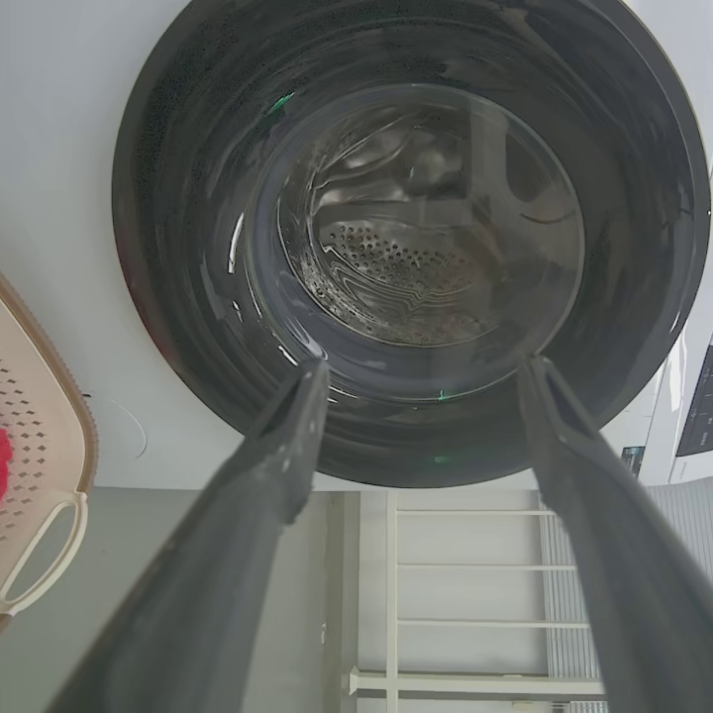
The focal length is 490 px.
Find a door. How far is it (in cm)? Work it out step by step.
Location: (177, 248)
Edges: (117, 244), (706, 244)
Size in pixels = 706 − 117 = 589 px
Real size ≈ 48.9 cm
Depth = focal length × real size ÷ size in pixels = 490 × 48.9 ÷ 589 = 40.7 cm
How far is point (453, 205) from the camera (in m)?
0.460
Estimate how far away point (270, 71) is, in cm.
35.3
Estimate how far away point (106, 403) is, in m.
0.559
